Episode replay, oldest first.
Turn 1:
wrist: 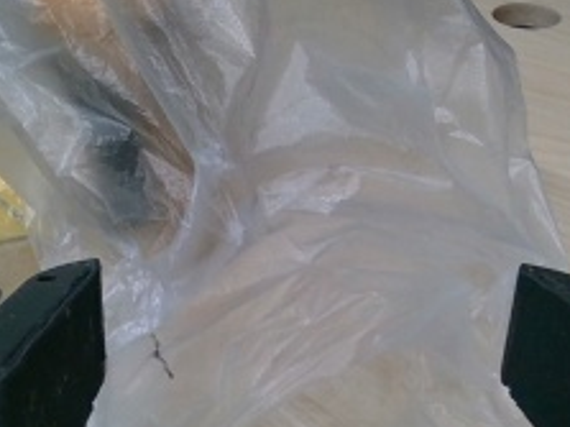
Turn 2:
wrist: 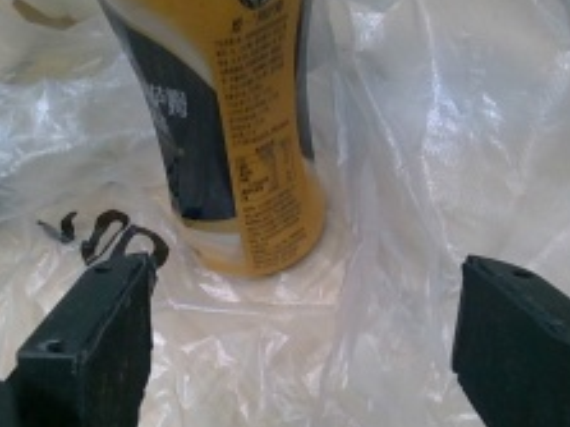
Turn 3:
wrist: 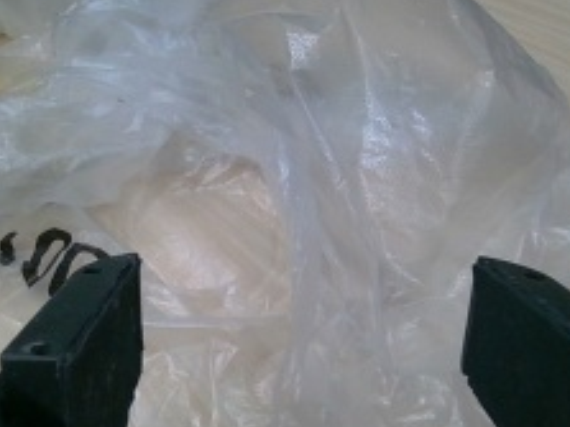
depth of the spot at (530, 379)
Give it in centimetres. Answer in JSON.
{"value_cm": 8}
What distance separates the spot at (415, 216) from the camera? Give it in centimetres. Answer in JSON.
{"value_cm": 20}
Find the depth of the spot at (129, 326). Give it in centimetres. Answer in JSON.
{"value_cm": 9}
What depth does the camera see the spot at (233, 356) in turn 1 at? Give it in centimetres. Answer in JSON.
{"value_cm": 21}
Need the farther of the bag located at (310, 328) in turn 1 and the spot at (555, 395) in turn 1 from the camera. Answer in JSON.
{"value": "bag located at (310, 328) in turn 1"}
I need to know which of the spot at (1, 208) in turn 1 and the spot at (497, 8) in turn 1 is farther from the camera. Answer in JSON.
{"value": "spot at (497, 8) in turn 1"}
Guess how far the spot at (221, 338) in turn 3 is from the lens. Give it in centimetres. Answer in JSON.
{"value_cm": 20}
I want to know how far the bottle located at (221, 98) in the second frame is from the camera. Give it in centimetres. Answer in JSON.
{"value_cm": 15}
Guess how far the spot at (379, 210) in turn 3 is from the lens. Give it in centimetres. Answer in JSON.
{"value_cm": 20}
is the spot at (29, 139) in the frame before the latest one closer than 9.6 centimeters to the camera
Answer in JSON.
{"value": false}
